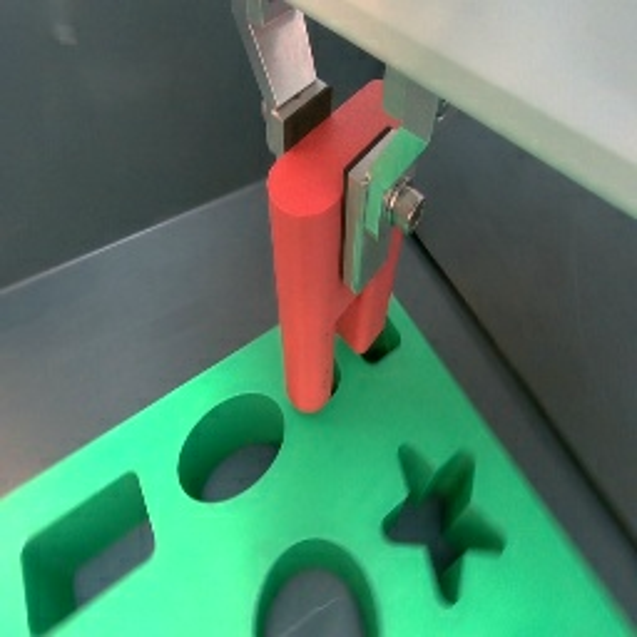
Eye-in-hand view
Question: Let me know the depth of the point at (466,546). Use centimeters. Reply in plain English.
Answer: Measured from the camera, the point at (466,546) is 20.7 centimeters away.

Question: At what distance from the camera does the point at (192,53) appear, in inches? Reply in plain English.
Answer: The distance between the lens and the point at (192,53) is 11.6 inches.

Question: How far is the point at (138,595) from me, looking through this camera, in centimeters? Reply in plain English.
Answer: The distance from the camera to the point at (138,595) is 16.3 centimeters.

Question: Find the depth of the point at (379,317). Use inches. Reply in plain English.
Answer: Measured from the camera, the point at (379,317) is 7.3 inches away.

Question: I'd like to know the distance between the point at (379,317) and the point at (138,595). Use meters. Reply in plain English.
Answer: The vector from the point at (379,317) to the point at (138,595) has a length of 0.140 meters.

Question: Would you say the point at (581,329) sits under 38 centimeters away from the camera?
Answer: Yes

